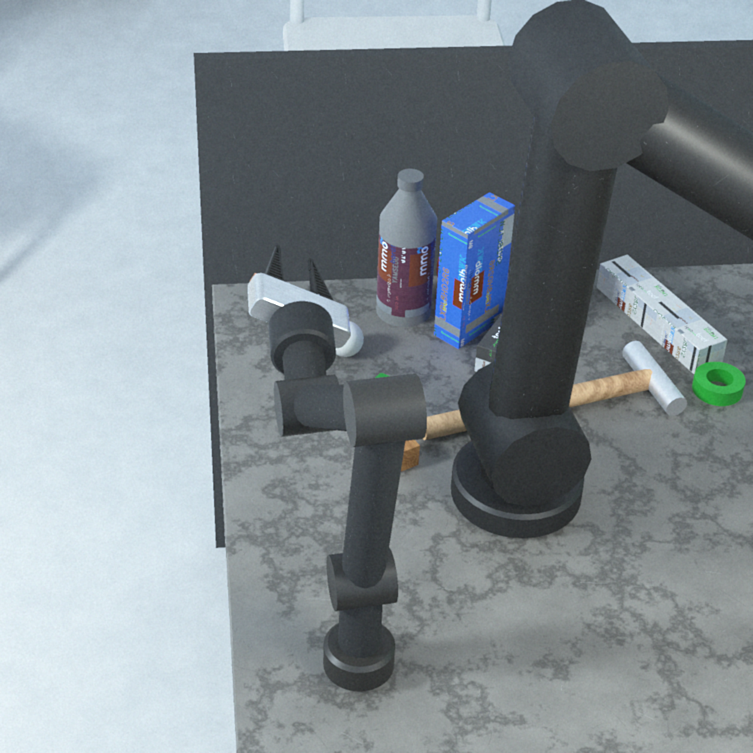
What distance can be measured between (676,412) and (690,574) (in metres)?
0.252

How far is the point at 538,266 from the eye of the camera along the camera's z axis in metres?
1.493

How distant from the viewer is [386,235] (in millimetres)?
1877

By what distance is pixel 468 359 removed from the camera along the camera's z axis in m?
1.904

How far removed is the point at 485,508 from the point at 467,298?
31.6 centimetres

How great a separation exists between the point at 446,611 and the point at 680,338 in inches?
19.93

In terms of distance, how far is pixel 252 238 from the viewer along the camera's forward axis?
7.606 feet

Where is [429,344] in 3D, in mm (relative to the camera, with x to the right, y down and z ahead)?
(64, -39, 1924)

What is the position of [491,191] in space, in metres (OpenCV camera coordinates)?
(0.167, -0.268, 2.312)

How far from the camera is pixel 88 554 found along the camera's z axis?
2693mm

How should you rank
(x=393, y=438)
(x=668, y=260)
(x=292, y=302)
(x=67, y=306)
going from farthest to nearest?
(x=67, y=306) → (x=668, y=260) → (x=292, y=302) → (x=393, y=438)

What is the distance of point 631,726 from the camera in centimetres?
148.9

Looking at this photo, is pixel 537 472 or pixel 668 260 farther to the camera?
pixel 668 260

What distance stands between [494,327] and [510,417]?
0.295 meters

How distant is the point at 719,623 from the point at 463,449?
1.078 ft

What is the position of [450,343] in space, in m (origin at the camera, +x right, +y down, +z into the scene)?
(0.089, -0.040, 1.923)

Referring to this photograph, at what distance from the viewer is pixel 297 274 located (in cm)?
236.8

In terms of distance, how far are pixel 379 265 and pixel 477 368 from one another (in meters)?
0.174

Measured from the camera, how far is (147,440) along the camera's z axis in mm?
2918

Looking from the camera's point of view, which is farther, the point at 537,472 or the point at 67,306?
the point at 67,306

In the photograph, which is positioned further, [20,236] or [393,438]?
[20,236]

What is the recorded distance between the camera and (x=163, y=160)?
365.9 centimetres

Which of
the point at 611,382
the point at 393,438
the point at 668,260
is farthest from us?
the point at 668,260
